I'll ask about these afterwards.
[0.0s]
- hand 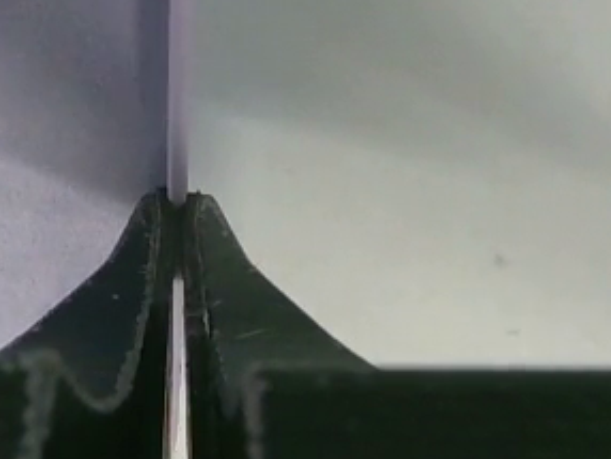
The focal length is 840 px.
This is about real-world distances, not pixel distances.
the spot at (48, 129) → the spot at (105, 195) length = 2 centimetres
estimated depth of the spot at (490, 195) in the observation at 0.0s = 16 centimetres
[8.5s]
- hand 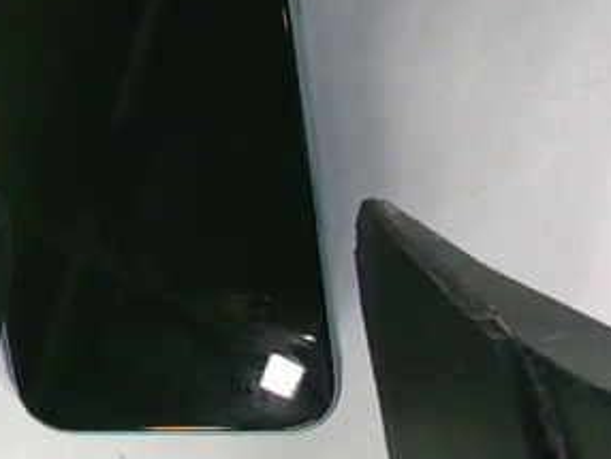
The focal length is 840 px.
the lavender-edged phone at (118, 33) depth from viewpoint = 16 centimetres
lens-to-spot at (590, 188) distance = 19 centimetres
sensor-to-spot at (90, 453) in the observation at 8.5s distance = 20 centimetres
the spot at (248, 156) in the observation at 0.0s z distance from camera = 17 centimetres
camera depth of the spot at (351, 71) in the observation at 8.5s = 18 centimetres
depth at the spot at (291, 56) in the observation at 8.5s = 17 centimetres
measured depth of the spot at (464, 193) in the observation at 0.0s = 16 centimetres
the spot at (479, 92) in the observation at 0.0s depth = 14 centimetres
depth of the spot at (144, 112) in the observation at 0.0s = 15 centimetres
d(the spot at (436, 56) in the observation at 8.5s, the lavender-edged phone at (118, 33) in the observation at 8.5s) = 7 centimetres
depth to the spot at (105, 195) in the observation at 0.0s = 16 centimetres
